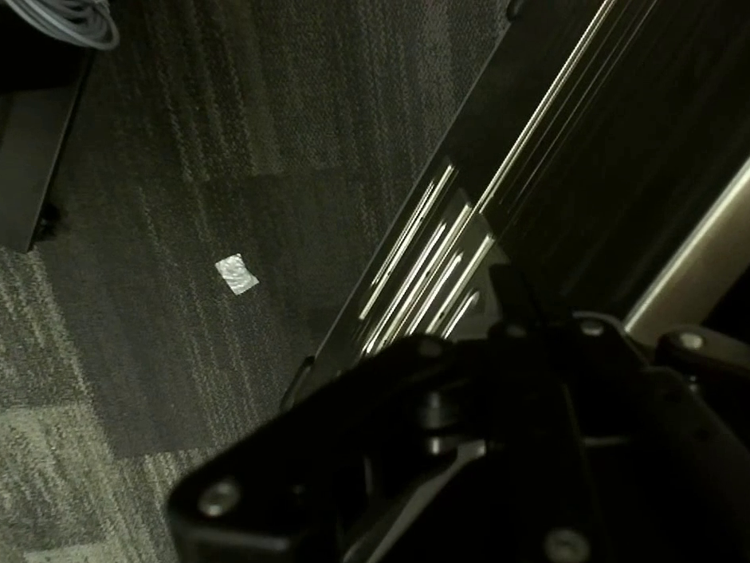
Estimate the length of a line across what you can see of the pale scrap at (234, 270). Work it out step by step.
Actual span ≈ 6.8 cm
Edges: (225, 258), (248, 290)
Apparent span = √((248 − 225)² + (290 − 258)²) = 39 px
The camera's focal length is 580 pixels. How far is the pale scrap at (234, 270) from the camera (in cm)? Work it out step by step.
Distance = focal length × actual span / apparent span = 580 × 6.8 / 39 = 101.1 cm
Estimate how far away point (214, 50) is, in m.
0.88
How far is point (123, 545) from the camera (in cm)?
123.8
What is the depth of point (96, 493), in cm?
117.7
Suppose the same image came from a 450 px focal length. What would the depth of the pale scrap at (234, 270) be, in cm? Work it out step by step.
Distance = focal length × actual span / apparent span = 450 × 6.8 / 39 = 78.5 cm
